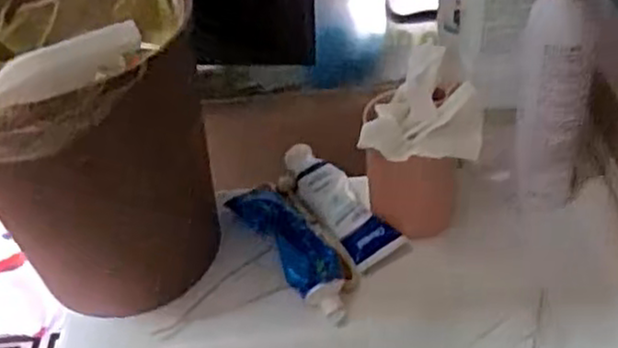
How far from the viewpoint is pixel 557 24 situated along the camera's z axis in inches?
23.93

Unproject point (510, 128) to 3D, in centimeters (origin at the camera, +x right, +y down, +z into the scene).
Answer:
(18.9, -4.2, 68.0)

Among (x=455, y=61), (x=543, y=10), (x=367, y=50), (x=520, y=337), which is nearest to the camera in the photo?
(x=520, y=337)

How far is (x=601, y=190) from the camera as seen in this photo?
26.15 inches

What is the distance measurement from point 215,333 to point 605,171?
14.81 inches

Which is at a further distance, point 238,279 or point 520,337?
point 238,279

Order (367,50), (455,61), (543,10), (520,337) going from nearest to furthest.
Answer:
1. (520,337)
2. (543,10)
3. (455,61)
4. (367,50)

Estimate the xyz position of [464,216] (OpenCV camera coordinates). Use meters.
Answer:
(0.159, 0.044, 0.737)

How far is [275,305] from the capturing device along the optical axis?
619 millimetres

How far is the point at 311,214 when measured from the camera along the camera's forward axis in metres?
0.69

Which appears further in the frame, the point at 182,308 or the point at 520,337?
the point at 182,308

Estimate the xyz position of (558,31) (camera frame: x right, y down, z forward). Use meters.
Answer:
(0.209, -0.119, 0.611)

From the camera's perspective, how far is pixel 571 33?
1.990 ft

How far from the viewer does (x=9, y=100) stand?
46.9 cm

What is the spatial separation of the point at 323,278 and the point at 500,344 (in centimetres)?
15.6

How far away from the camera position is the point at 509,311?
0.62 meters

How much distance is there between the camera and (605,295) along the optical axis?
59.3 centimetres

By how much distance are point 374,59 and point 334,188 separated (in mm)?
217

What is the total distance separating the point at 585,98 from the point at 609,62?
0.135ft

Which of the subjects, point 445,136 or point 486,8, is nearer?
point 445,136

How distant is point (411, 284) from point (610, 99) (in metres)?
0.23

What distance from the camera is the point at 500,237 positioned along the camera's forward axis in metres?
0.72

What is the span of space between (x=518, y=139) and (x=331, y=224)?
0.19 meters
